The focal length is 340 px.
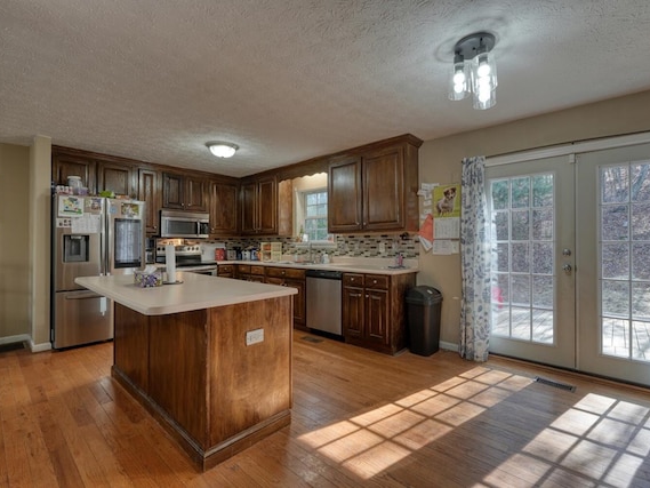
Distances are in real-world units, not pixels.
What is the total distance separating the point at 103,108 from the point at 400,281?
10.3 feet

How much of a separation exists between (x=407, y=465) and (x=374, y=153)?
10.0 ft

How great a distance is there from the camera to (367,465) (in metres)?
1.77

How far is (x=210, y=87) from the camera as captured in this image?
2489mm

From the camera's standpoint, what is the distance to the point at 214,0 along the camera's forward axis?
1.62 metres

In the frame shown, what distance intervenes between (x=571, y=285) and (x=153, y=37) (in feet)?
11.6

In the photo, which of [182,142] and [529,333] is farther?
[182,142]

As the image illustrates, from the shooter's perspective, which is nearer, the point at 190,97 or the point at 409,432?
the point at 409,432

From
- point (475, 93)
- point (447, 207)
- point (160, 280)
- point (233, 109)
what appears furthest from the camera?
point (447, 207)

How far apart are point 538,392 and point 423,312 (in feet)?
3.83

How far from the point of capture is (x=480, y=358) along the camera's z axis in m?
3.25

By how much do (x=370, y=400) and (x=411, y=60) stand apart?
2.34 meters

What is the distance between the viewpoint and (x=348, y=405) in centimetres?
244

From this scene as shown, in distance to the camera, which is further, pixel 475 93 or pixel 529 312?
pixel 529 312

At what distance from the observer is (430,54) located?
205cm

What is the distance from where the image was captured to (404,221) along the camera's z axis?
3677 mm

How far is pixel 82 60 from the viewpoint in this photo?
2137 mm

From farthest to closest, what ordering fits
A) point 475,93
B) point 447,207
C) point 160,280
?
point 447,207 → point 160,280 → point 475,93

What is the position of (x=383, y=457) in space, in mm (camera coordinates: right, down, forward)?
(317, 1152, 1836)

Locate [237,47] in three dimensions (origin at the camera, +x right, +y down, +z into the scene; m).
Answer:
(-0.51, -1.14, 1.99)

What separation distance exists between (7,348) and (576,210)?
5826mm

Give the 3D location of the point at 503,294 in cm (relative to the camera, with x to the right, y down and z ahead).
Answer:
(175, 49, 330)

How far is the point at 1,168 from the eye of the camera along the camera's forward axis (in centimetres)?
390
